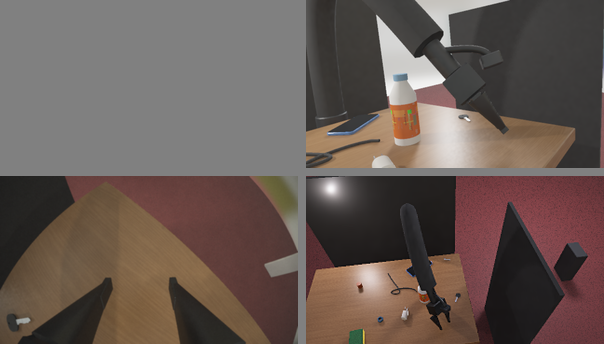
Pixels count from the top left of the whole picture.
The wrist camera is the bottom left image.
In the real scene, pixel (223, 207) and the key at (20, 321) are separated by 1.973 m, point to point.
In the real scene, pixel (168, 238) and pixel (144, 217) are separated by 0.045 m, point to point.
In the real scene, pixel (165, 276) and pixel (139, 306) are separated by 0.047 m, point to point.
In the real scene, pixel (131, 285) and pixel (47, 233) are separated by 0.142 m, point to point.
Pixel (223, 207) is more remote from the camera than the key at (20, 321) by 1.342 m.
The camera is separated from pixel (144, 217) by 0.173 m.
